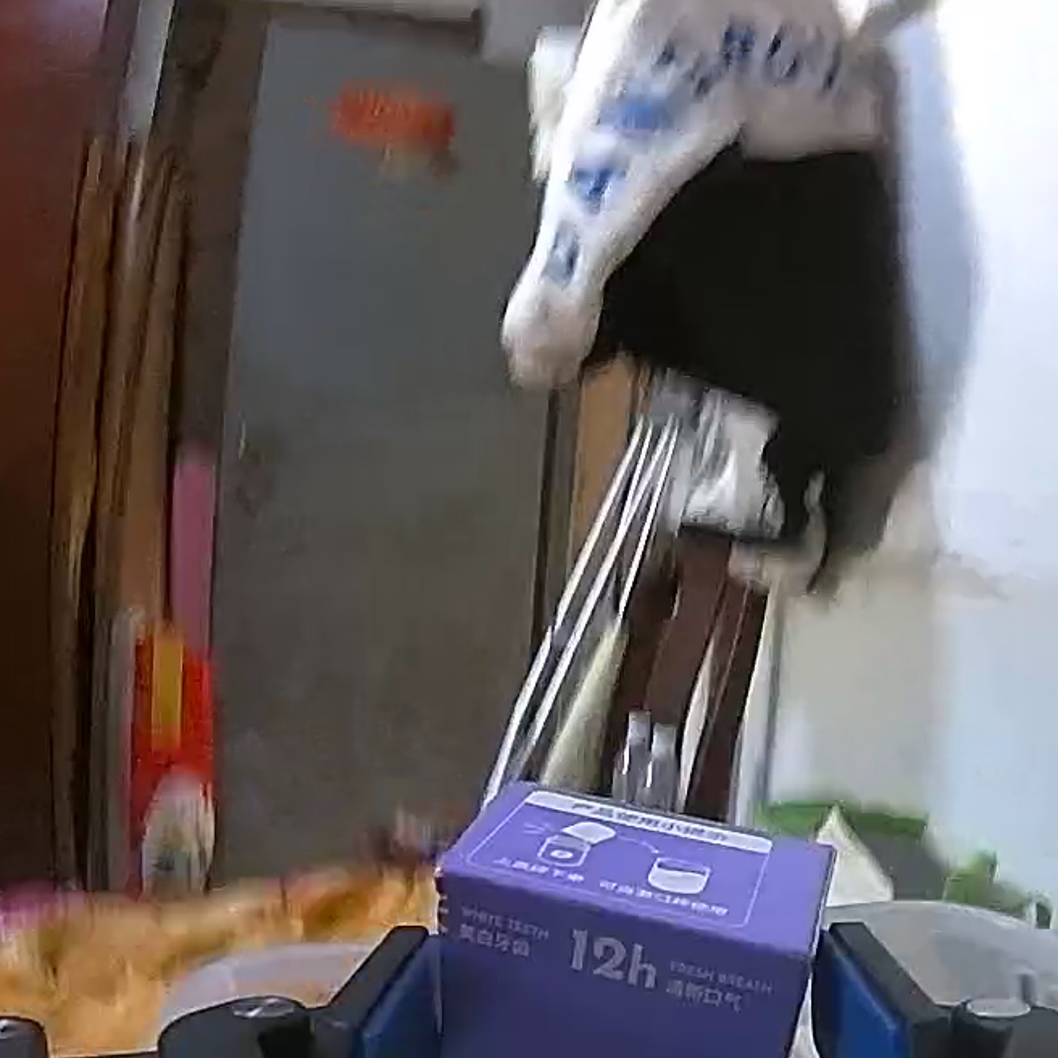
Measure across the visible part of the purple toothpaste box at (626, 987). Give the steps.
Real size ~ 4.4 cm
Edges: (440, 946), (797, 1025)
Size in the image = sqrt((797 - 440)**2 + (1025 - 946)**2) = 366 px
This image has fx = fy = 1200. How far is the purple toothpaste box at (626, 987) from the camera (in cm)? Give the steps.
Distance = focal length * real size / size in the image = 1200 * 4.4 / 366 = 14.4 cm
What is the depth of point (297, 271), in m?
2.50
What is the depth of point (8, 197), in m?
1.98
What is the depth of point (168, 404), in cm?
249.7
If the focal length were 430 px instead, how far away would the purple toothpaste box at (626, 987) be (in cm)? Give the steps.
Distance = focal length * real size / size in the image = 430 * 4.4 / 366 = 5.2 cm
